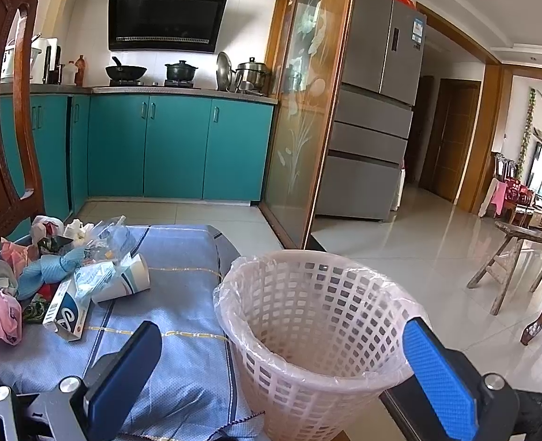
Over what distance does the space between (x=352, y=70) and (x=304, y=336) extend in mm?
1837

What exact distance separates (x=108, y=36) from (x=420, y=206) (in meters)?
3.63

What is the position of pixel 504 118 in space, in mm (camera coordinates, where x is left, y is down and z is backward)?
(-3445, -1609, -3099)

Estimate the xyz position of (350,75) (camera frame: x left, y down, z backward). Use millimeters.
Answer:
(-532, -1005, -1764)

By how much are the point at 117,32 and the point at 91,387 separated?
2.51 meters

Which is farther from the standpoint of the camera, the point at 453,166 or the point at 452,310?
the point at 453,166

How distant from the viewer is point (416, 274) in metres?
1.53

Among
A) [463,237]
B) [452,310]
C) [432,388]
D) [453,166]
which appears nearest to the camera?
[432,388]

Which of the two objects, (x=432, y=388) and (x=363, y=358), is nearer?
(x=432, y=388)

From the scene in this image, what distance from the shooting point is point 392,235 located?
206.6 centimetres

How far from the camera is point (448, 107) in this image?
3946mm

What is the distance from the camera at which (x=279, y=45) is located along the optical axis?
206.0cm

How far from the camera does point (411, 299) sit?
40.5 cm

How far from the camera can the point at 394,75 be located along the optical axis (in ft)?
5.98

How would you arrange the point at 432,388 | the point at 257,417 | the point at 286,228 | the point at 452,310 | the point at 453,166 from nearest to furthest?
the point at 432,388 → the point at 257,417 → the point at 452,310 → the point at 286,228 → the point at 453,166

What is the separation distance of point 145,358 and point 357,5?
2242 mm

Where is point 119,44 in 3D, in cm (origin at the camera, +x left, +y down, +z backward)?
(121.0, -141.2, -176.4)

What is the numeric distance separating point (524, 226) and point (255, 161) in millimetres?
4186

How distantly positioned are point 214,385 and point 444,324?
4.037 ft

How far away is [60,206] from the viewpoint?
4.261ft

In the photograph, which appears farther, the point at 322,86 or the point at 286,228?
the point at 286,228

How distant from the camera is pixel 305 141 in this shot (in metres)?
1.42

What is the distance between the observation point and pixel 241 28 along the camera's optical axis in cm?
205.4
